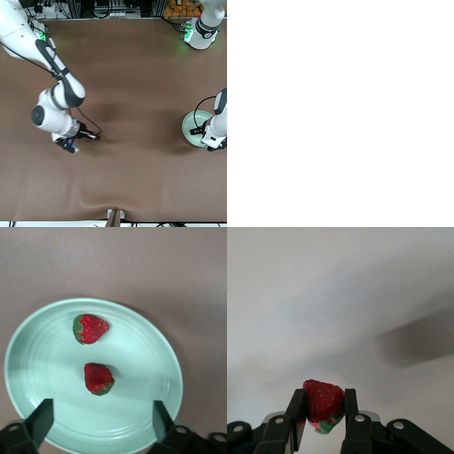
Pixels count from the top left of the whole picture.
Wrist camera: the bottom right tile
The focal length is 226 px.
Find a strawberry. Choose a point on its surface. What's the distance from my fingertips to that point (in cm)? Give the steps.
Where the fingertips would meet: pixel (325, 401), depth ≈ 16.4 cm
Strawberry: pixel (323, 406), depth ≈ 14.6 cm
Forward = object depth - fingertip depth = 14.6 - 16.4 = -1.8 cm
Right of the fingertips ≈ 0.0 cm
Down from the fingertips ≈ -0.3 cm
Distance = sqrt(forward^2 + right^2 + down^2) = sqrt((-1.8)^2 + 0.0^2 + (-0.3)^2) = 1.8 cm
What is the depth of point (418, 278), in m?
0.171
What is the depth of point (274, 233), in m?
0.213
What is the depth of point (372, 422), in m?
0.118
